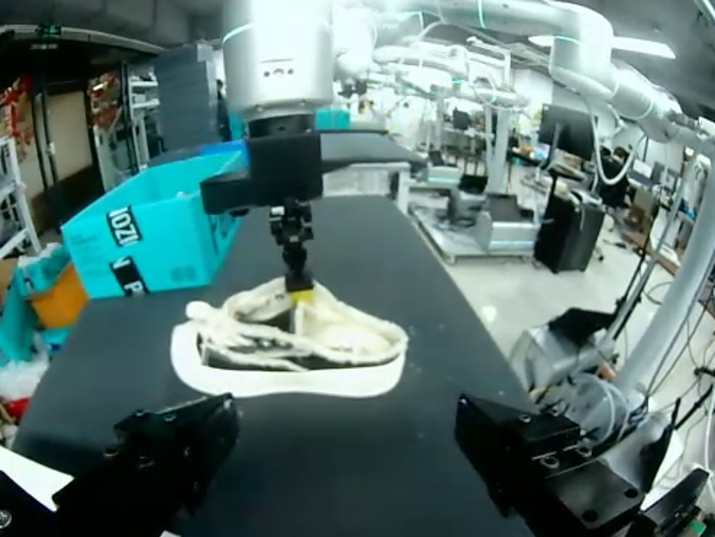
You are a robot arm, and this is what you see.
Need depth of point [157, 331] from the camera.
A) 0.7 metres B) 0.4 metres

B) 0.4 metres

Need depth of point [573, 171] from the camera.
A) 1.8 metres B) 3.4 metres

A) 1.8 metres

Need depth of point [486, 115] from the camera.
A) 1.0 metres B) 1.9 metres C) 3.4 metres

B) 1.9 metres

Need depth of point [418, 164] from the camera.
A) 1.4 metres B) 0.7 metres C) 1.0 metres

A) 1.4 metres

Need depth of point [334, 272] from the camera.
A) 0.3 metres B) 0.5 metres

B) 0.5 metres

